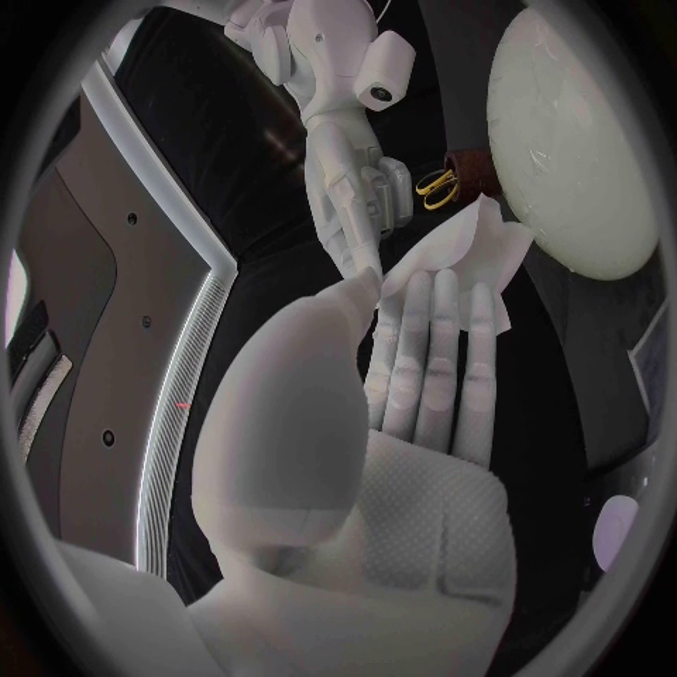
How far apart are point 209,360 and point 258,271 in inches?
23.74

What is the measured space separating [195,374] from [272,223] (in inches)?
38.88

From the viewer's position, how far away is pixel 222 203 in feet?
3.42

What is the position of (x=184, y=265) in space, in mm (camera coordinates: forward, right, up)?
(1055, -1118, 421)

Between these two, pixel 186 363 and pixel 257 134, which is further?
pixel 186 363

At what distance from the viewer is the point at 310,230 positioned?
3.301 ft

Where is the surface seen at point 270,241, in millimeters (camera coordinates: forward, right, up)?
(1211, -490, 544)

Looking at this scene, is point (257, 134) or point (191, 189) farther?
point (191, 189)

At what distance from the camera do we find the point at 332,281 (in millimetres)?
800

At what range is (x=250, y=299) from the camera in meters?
1.11

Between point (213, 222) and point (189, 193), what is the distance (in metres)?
0.27

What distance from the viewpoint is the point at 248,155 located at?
2.568ft

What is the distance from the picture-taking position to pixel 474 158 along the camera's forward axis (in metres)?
0.23

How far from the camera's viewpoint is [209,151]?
76.7 centimetres

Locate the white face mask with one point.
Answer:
[459,254]

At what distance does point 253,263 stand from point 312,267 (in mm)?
666

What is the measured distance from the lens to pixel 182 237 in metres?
1.03
